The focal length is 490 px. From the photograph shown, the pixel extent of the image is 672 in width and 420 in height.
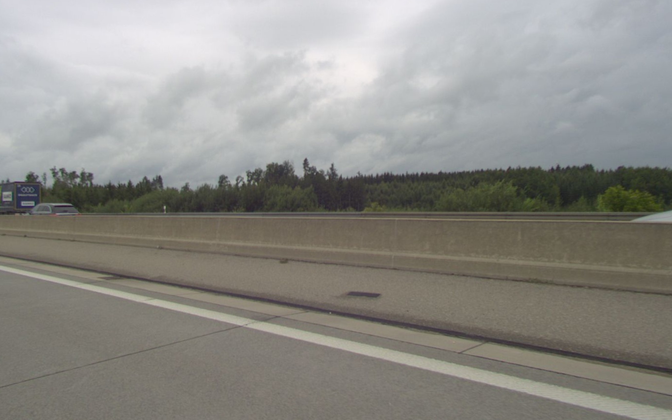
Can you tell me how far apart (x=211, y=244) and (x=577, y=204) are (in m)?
48.6

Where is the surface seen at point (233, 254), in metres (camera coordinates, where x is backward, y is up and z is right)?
(-11.40, -1.02, -2.45)

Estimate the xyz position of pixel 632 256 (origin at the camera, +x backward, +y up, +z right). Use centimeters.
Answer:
(-681, -58, 384)

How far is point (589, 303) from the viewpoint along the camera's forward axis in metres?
6.36

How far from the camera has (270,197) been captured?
69700 millimetres

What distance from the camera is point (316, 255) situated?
990 centimetres

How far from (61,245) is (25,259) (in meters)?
2.24

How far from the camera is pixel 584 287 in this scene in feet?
22.7

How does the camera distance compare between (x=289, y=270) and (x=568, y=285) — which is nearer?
(x=568, y=285)

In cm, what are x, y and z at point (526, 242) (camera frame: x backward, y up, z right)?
(-763, -48, 281)

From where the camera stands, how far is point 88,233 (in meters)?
16.0

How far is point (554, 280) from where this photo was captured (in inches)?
287

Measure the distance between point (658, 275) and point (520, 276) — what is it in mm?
1627

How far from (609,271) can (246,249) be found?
278 inches

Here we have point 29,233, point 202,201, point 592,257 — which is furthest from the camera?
point 202,201

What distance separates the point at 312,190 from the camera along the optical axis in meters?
65.6

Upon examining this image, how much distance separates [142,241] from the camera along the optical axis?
13757 mm

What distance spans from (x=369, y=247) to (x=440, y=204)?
43350 mm

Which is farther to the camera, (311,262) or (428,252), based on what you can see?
(311,262)

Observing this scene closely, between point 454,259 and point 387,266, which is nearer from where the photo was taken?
point 454,259

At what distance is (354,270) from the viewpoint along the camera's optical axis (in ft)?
29.6

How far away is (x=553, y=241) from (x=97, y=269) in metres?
9.73

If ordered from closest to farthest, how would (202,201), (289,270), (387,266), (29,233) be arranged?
(387,266) < (289,270) < (29,233) < (202,201)
